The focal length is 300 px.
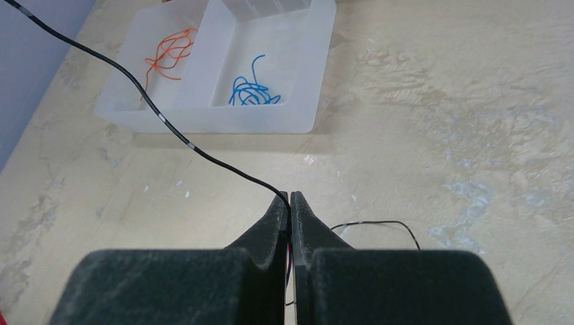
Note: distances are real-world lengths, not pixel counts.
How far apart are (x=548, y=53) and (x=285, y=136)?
23.1cm

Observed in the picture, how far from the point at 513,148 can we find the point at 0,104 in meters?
0.831

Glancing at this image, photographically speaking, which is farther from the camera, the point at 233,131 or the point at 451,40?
the point at 233,131

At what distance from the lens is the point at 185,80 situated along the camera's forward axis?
0.330 metres

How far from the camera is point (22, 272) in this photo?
1.369 feet

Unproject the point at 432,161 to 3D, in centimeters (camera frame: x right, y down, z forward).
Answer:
(11.4, -0.5, 23.9)

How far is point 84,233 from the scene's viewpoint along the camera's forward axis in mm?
390

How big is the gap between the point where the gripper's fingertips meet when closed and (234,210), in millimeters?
166

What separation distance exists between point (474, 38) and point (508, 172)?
0.418 ft

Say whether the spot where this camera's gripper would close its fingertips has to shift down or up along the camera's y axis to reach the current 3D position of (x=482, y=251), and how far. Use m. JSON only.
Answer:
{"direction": "down", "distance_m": 0.044}

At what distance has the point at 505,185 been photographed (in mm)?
212

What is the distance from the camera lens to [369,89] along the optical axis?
28.6 centimetres

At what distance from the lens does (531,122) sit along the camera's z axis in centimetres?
21.9

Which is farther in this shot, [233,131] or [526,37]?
[233,131]

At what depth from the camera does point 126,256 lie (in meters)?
0.034

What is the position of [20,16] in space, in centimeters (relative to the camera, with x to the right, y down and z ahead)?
(-54.7, -30.3, 58.6)

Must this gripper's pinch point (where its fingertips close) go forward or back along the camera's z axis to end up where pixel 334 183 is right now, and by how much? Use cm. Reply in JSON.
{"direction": "forward", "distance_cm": 11.8}

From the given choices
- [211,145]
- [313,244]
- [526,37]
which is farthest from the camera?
[211,145]

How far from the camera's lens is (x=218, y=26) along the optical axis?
1.219ft

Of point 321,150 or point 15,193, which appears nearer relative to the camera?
point 321,150

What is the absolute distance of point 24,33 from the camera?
0.593 m

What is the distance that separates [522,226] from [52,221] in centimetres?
56.4

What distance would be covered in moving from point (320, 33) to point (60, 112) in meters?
0.511

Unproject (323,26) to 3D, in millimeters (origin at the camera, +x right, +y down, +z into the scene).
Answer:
(34, -154, 319)

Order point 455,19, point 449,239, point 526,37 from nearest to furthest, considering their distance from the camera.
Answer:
point 449,239 < point 526,37 < point 455,19

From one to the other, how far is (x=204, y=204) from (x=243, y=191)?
0.167ft

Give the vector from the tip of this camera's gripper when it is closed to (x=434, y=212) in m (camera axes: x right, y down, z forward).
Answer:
(0.111, 0.020, 0.076)
